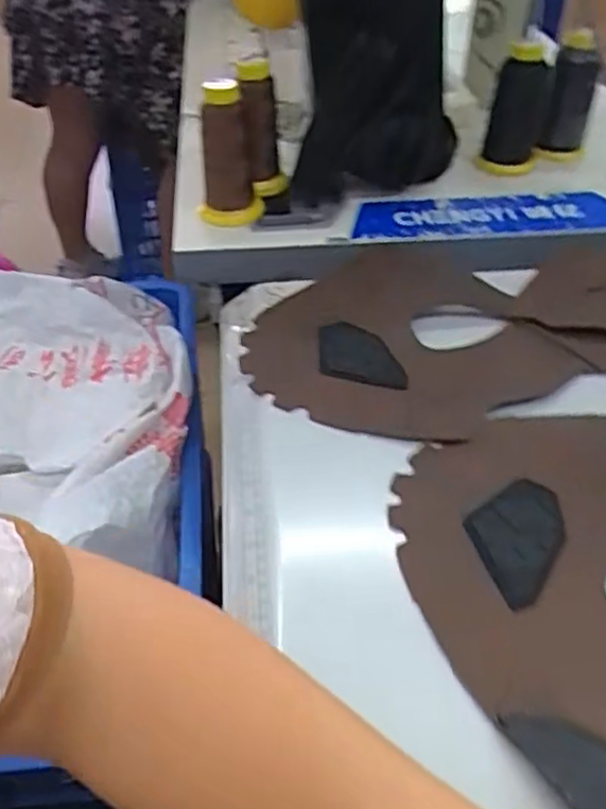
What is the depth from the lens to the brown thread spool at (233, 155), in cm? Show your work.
Opposite edges: (232, 78), (232, 227)
Real size across the view ≈ 13.7 cm
Size in the image = 227 - 78 = 149 px
Focal length ≈ 740 px
Depth = focal length · real size / size in the image = 740 · 13.7 / 149 = 68.0 cm
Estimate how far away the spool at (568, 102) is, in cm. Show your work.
Opposite edges: (585, 29), (557, 158)
Real size across the view ≈ 13.8 cm
Size in the image = √((585 - 557)² + (158 - 29)²) = 132 px
Depth = focal length · real size / size in the image = 740 · 13.8 / 132 = 77.4 cm
